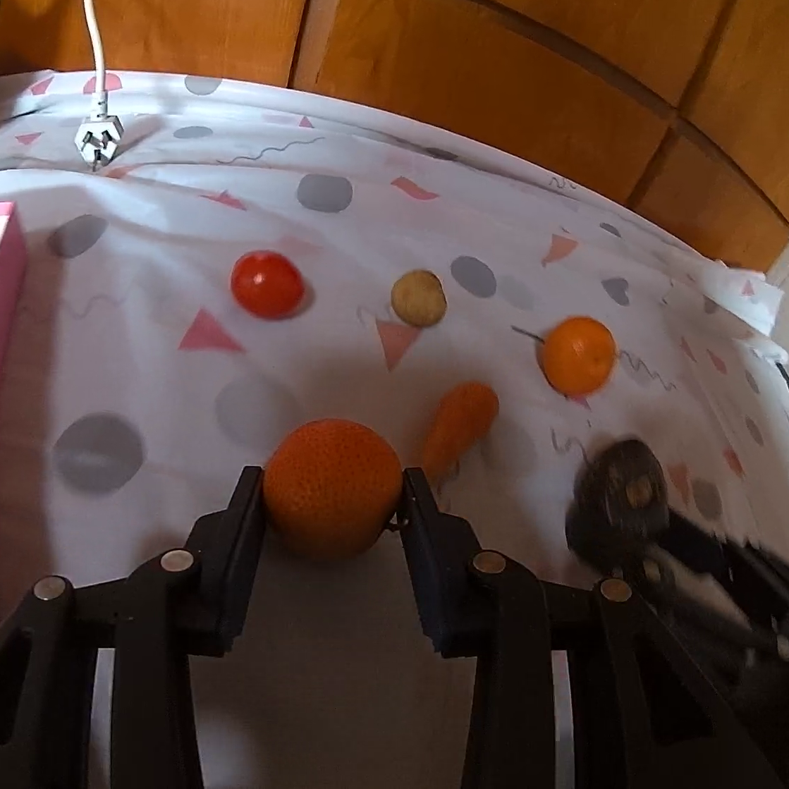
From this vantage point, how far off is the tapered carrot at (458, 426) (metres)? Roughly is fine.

It's 0.15 metres away.

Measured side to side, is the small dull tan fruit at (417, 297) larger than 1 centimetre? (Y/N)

Y

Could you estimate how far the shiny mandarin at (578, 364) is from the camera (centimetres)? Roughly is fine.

I'd say 18 centimetres.

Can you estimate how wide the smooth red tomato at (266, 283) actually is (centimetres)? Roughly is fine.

About 3 centimetres across.

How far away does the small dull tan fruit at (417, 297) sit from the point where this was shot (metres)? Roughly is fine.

Maybe 0.19 metres.

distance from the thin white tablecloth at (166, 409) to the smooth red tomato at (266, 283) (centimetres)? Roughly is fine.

Close to 6 centimetres.

